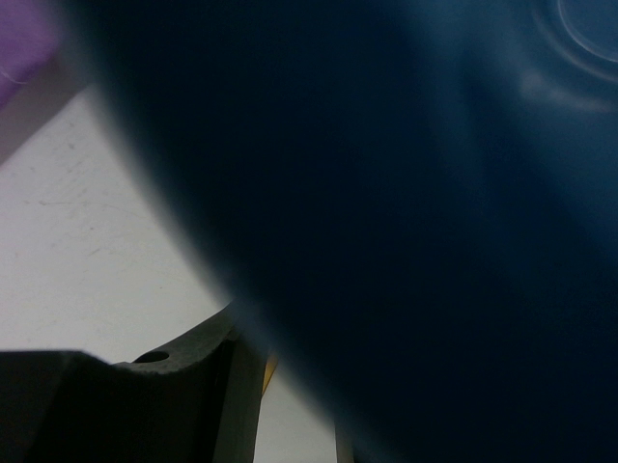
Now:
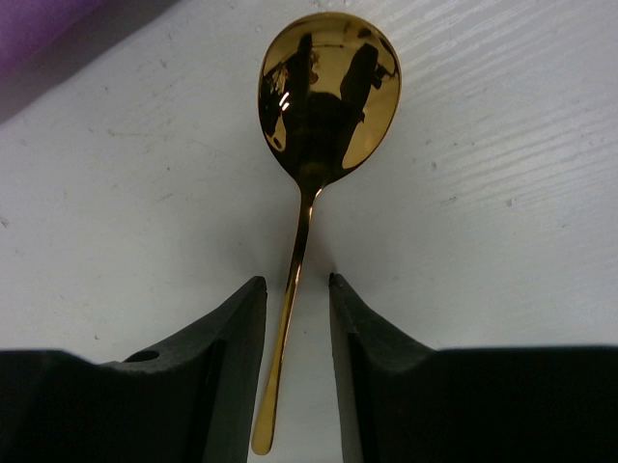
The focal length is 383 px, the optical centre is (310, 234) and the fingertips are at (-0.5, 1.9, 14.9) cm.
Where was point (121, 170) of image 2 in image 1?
[55, 232]
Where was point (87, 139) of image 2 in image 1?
[25, 209]
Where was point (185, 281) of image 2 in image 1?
[124, 321]
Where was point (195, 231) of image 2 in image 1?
[123, 279]
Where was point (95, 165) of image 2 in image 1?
[35, 229]
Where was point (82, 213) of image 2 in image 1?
[32, 269]
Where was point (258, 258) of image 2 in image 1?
[178, 296]
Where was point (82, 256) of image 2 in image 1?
[38, 304]
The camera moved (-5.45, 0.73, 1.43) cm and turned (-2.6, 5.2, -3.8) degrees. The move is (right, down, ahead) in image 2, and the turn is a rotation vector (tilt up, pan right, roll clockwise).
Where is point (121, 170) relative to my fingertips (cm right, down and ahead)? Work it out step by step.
Same point in image 1: (55, 232)
Lens distortion: small
With the camera's turn undone = (55, 232) rotated by (2.6, -5.2, 3.8) degrees = (2, 195)
Disparity in x = 2 - 121 = -119 px
Pixels from centre = 2 - 310 = -308 px
Depth = (focal length * move right - pixels from centre * move ahead) / disparity = (383 * (-5.45) - (-308) * 1.43) / (-119) = (-2087.35 - (-440.44)) / (-119) = -1646.91 / (-119) = 13.8 cm
Right of the camera ≈ -6.9 cm
Down from the camera ≈ -2.4 cm
From the fingertips = (right, down, depth) - fingertips = (-6.9, -2.4, 13.8) - (-0.5, 1.9, 14.9) = (-6.4, -4.3, -1.1) cm
Between the fingers? no
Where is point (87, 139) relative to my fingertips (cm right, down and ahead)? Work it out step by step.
Same point in image 1: (25, 209)
Lens distortion: small
With the camera's turn undone = (25, 209) rotated by (2.6, -5.2, 3.8) degrees = (-32, 167)
Disparity in x = -32 - 87 = -119 px
Pixels from centre = -32 - 310 = -342 px
Depth = (focal length * move right - pixels from centre * move ahead) / disparity = (383 * (-5.45) - (-342) * 1.43) / (-119) = (-2087.35 - (-489.06)) / (-119) = -1598.29 / (-119) = 13.4 cm
Right of the camera = (x - centre x) * depth / focal length = (87 - 310) * 13.4 / 383 = -7.8 cm
Down from the camera = (y - centre y) * depth / focal length = (139 - 234) * 13.4 / 383 = -3.3 cm
From the fingertips = (right, down, depth) - fingertips = (-7.8, -3.3, 13.4) - (-0.5, 1.9, 14.9) = (-7.3, -5.2, -1.5) cm
Between the fingers? no
